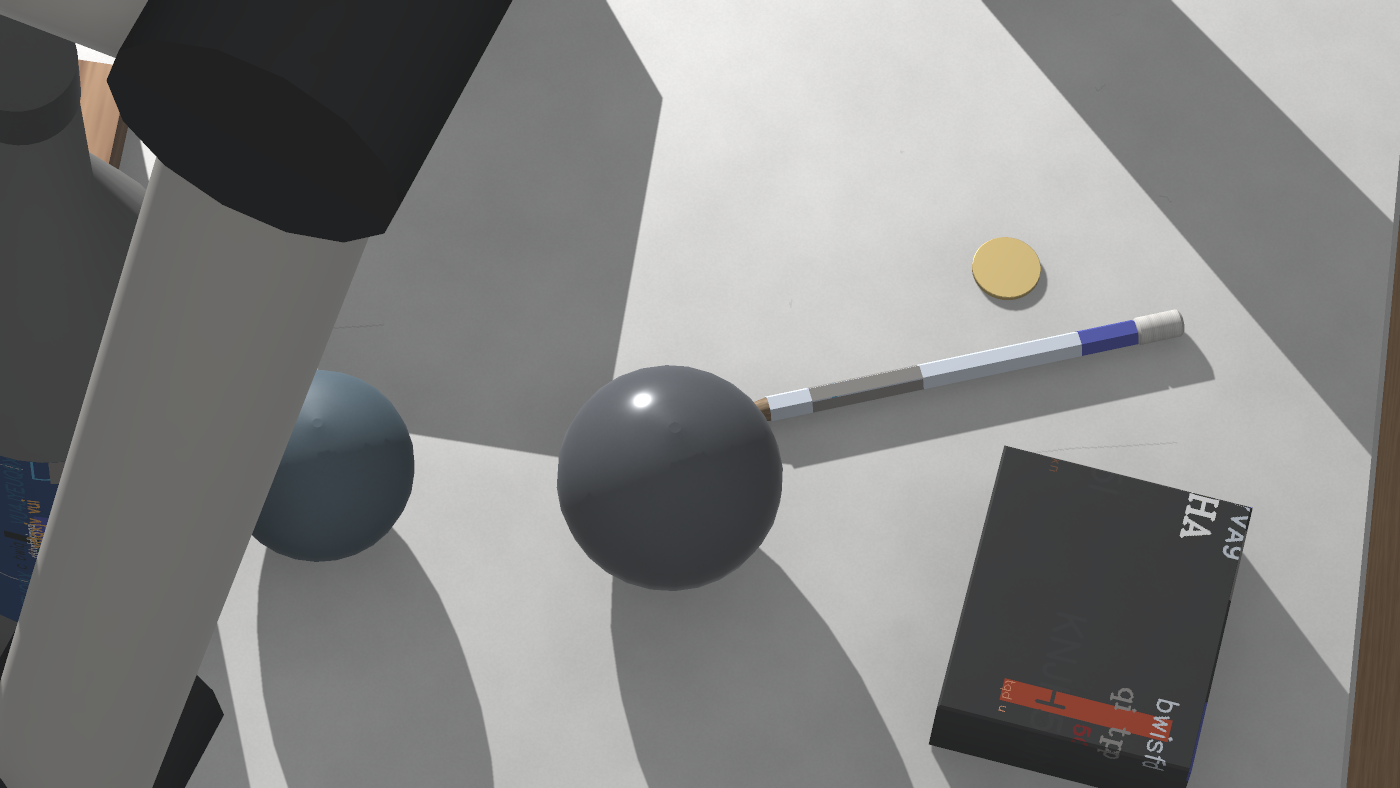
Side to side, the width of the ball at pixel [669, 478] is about 7 centimeters.
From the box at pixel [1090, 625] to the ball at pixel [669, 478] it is 13 centimeters.
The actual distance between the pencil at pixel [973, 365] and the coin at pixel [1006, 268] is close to 4 centimeters.
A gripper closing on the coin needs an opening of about 2 centimeters.
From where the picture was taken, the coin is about 170 centimeters away.
